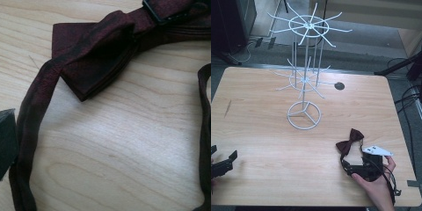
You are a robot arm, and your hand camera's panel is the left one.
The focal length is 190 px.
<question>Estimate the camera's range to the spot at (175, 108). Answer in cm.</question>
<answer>11.1 centimeters</answer>
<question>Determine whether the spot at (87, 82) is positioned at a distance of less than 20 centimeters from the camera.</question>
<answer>yes</answer>
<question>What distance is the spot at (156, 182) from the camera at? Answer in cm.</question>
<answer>9.6 centimeters</answer>
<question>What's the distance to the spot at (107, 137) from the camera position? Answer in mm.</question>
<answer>108 millimeters</answer>
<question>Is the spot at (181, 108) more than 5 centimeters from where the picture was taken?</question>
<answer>yes</answer>
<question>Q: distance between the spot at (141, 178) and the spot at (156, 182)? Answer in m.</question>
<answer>0.008 meters</answer>
